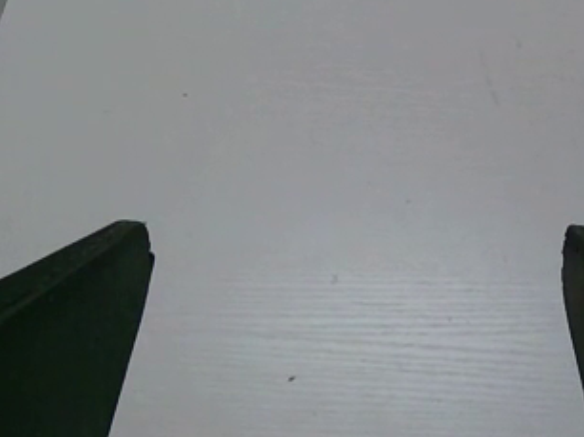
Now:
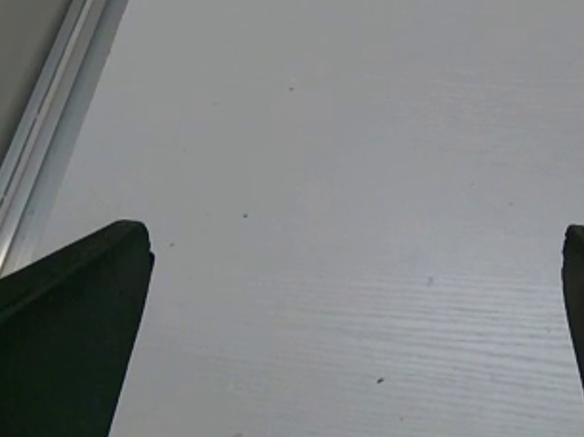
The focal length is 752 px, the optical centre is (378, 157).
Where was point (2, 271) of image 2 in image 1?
out of view
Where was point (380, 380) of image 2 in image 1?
[291, 378]
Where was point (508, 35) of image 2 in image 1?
[396, 40]
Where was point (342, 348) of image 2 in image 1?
[252, 349]
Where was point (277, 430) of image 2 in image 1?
[191, 435]
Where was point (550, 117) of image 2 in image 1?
[440, 117]
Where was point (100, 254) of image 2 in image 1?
on the gripper
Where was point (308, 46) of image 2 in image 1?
[200, 52]
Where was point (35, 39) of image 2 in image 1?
out of view
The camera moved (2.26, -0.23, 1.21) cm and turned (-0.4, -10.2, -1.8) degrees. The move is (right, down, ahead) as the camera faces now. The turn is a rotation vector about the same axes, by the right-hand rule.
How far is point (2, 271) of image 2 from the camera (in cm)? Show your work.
Match in image 1: out of view, so can't triangulate
Depth by eye ≈ 48.9 cm
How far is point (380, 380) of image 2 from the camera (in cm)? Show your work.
Match in image 1: (291, 378)
Lens distortion: small
Corrected for the turn = (291, 378) rotated by (0.4, 10.2, 1.8) degrees = (419, 370)
Parallax in x = 419 - 380 = 39 px
Pixels from centre = 419 - 378 = 41 px
Depth = (focal length * move right - pixels from centre * move ahead) / parallax = (752 * 2.26 - 41 * 1.21) / 39 = (1699.52 - 49.61) / 39 = 1649.91 / 39 = 42.3 cm
